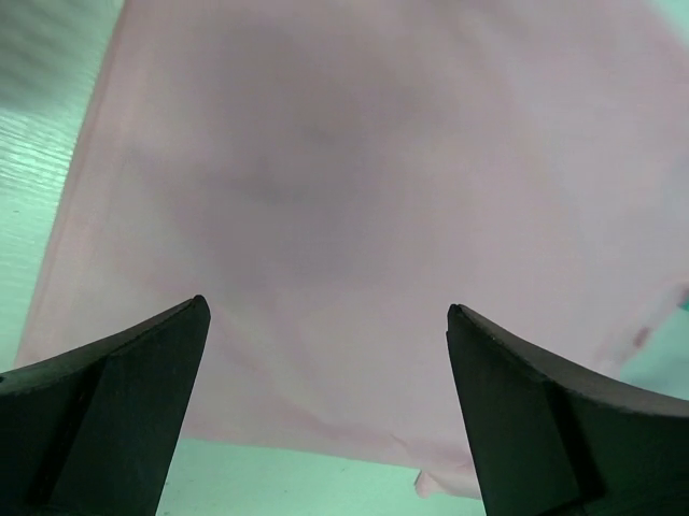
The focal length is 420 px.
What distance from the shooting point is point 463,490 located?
513mm

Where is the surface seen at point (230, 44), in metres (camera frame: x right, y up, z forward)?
(-0.059, 0.113, 0.219)

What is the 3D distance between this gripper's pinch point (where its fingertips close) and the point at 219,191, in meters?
0.135

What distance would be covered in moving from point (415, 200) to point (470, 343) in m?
0.188

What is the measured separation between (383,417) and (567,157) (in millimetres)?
277

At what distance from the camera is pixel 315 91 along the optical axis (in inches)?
9.59

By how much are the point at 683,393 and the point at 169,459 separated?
0.738 m

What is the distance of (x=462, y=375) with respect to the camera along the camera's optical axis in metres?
0.134

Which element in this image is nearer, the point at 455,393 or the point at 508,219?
the point at 508,219

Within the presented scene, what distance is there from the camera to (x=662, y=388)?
0.571 metres

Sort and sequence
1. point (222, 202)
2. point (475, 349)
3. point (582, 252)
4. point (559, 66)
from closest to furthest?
point (475, 349)
point (222, 202)
point (559, 66)
point (582, 252)

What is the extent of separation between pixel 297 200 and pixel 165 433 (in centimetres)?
17.7

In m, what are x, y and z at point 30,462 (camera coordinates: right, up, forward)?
(-0.050, -0.033, 0.067)

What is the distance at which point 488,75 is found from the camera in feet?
0.899

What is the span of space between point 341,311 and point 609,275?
283mm

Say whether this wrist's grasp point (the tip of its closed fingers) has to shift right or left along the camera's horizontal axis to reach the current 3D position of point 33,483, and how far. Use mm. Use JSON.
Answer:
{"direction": "left", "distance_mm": 46}

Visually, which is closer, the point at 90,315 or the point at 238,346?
the point at 90,315

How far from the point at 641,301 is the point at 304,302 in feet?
1.261

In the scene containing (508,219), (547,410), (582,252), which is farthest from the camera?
(582,252)

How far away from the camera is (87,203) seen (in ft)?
0.754

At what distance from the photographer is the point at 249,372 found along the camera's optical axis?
319 millimetres

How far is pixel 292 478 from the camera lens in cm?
39.4

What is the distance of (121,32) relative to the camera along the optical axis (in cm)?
20.1

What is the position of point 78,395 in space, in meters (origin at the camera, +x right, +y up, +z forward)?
(-0.050, -0.025, 0.078)

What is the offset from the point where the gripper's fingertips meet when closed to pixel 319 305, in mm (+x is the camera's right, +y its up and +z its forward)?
(-12, -16, 164)

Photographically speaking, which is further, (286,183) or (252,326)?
(252,326)

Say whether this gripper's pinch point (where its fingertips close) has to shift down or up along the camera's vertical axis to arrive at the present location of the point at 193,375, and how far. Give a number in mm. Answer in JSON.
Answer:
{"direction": "down", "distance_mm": 19}
